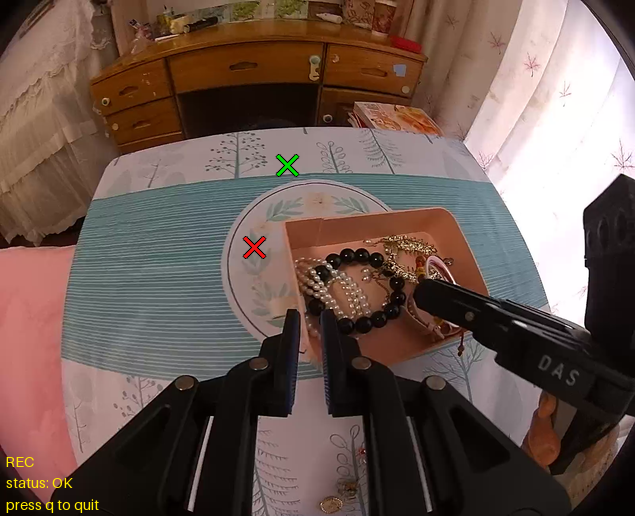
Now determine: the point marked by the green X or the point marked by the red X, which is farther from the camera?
the point marked by the green X

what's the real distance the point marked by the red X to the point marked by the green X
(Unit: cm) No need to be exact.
12 centimeters

